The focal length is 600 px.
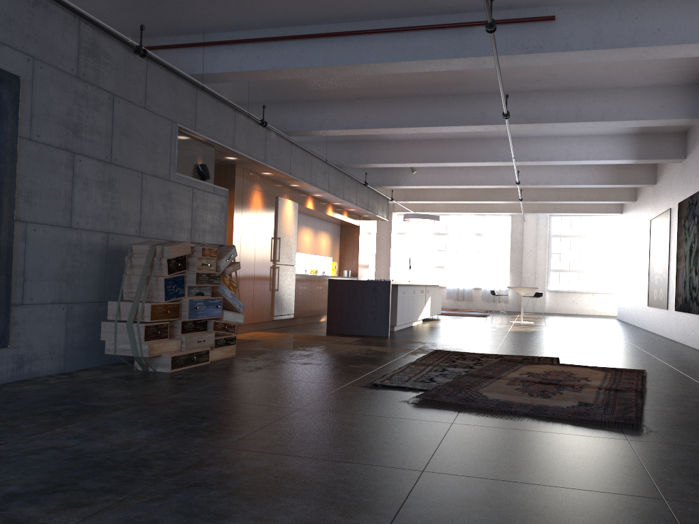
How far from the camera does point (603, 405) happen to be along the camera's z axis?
4.66 meters

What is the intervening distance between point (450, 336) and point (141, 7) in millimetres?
7122

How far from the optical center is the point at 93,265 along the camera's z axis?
19.3 ft

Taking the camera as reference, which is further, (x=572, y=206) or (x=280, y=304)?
(x=572, y=206)

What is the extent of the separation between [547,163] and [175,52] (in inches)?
299

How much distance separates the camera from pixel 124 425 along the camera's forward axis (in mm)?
3700

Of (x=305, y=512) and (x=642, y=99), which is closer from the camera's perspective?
(x=305, y=512)

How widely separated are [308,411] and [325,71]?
4591 mm

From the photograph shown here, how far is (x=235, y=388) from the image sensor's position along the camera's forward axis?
5058mm

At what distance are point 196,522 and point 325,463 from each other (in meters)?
0.90

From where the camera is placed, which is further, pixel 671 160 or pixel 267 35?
pixel 671 160

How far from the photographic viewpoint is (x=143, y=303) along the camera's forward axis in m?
5.67

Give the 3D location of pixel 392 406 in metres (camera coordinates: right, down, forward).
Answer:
(0.13, 0.99, 4.56)

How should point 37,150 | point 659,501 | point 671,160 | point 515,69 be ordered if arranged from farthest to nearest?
point 671,160, point 515,69, point 37,150, point 659,501

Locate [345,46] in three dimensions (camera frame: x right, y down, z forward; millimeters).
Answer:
(-349, -2692, 7097)

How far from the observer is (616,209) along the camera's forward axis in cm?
1983

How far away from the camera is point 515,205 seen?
20.7 meters

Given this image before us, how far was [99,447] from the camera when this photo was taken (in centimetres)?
321

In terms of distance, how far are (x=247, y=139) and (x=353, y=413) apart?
5759 millimetres

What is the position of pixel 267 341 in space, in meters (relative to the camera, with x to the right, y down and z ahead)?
(-1.58, 0.98, 8.92)

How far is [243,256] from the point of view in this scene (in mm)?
9910

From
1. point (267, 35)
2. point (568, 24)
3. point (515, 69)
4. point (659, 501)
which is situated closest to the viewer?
point (659, 501)

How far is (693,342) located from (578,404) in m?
6.89
